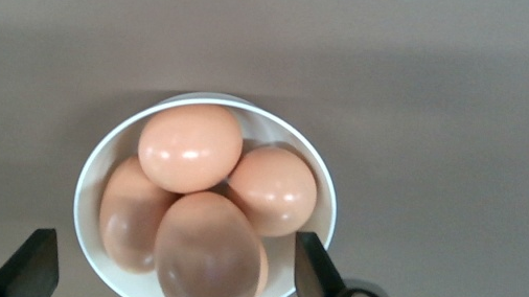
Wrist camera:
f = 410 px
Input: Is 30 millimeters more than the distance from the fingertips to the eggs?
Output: yes
